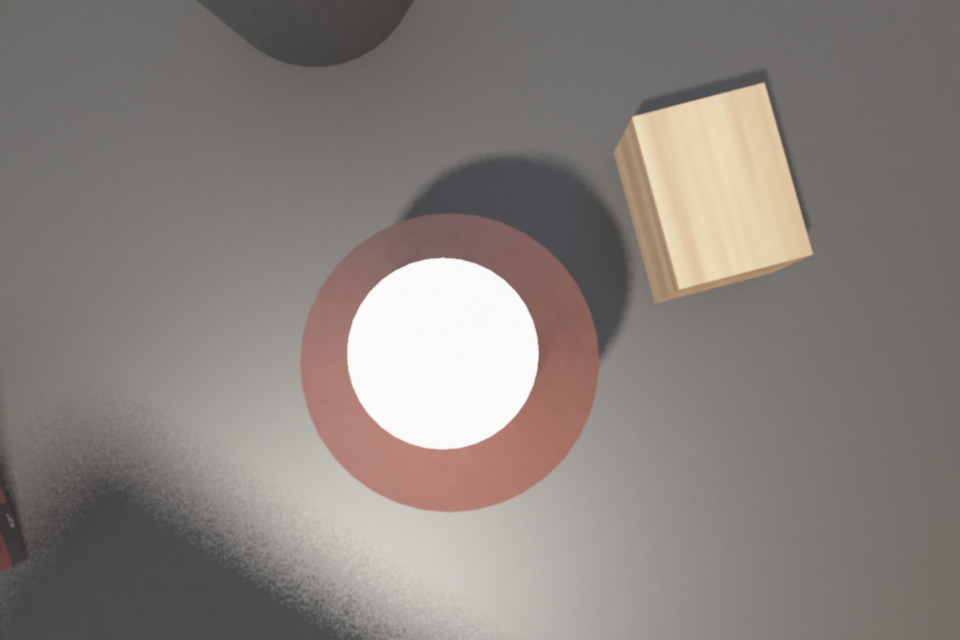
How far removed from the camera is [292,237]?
33.0cm

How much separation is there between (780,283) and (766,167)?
0.161 ft

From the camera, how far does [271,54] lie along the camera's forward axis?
12.78 inches

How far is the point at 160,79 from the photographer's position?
33.3 centimetres

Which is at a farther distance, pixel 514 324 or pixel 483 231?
pixel 483 231

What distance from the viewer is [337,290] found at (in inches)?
9.01

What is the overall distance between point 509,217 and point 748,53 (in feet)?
0.258

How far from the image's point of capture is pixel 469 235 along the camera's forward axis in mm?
228

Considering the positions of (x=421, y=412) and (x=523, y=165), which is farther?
(x=523, y=165)

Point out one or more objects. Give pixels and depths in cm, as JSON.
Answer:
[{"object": "bottle", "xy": [449, 362], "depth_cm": 19.4}]

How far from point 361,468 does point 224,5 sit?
10.5 cm

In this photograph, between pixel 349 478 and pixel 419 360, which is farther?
pixel 349 478

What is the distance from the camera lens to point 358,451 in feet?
0.739

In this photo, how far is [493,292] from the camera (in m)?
0.195

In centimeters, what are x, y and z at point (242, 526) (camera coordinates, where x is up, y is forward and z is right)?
(-5.4, 32.5, -6.3)

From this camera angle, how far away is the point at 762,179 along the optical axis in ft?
0.948

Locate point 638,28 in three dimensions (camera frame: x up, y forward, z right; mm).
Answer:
(79, 333, 43)

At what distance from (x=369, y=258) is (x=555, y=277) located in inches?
1.37
